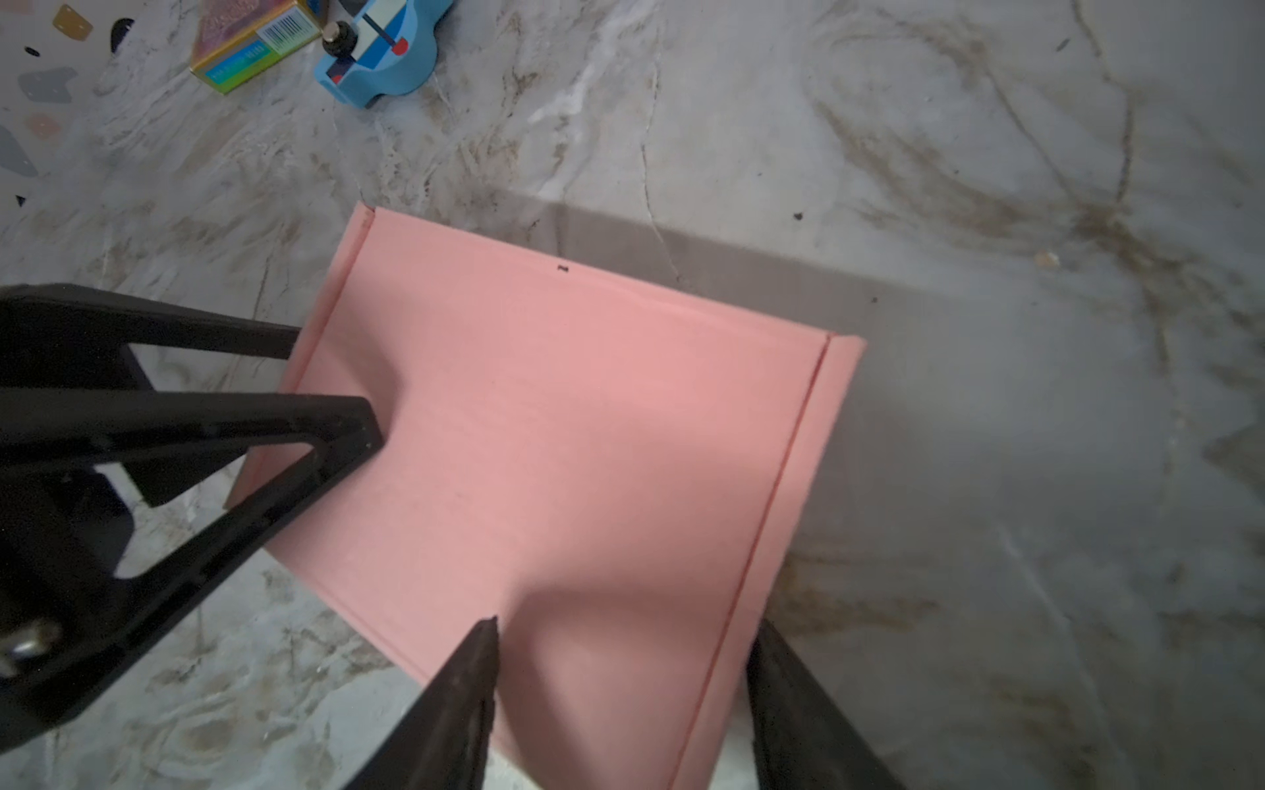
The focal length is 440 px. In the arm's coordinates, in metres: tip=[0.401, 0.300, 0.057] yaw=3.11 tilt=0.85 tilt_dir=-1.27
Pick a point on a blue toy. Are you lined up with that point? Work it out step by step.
Blue toy: pixel (383, 54)
Going straight down, the gripper lands at: (616, 643)
Gap right in the picture ≈ -0.120 m
Gap up in the picture ≈ 0.227 m
Picture right, in the arm's axes = (cos(yaw), sin(yaw)) = (cos(3.11), sin(3.11)) = (-1.000, 0.032)
Picture up, in the arm's axes = (-sin(yaw), cos(yaw)) = (-0.032, -1.000)
Move = gap right × picture right + gap up × picture up = -0.120 × (-1.000, 0.032) + 0.227 × (-0.032, -1.000) = (0.113, -0.231) m
Target = tip + move = (0.401, 0.300) + (0.113, -0.231) = (0.514, 0.069) m
Length of the move = √(0.113² + (-0.231)²) = 0.257 m
Lined up (within 0.02 m)? 0.257 ≥ 0.02, so no
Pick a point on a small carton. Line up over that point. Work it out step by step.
Small carton: pixel (249, 41)
Going straight down, the gripper lands at: (616, 643)
Gap right in the picture ≈ -0.231 m
Gap up in the picture ≈ 0.286 m
Picture right, in the arm's axes = (cos(yaw), sin(yaw)) = (cos(3.11), sin(3.11)) = (-1.000, 0.032)
Picture up, in the arm's axes = (-sin(yaw), cos(yaw)) = (-0.032, -1.000)
Move = gap right × picture right + gap up × picture up = -0.231 × (-1.000, 0.032) + 0.286 × (-0.032, -1.000) = (0.222, -0.293) m
Target = tip + move = (0.401, 0.300) + (0.222, -0.293) = (0.623, 0.007) m
Length of the move = √(0.222² + (-0.293)²) = 0.368 m
Lined up to begin with (within 0.02 m)? 0.368 ≥ 0.02, so no
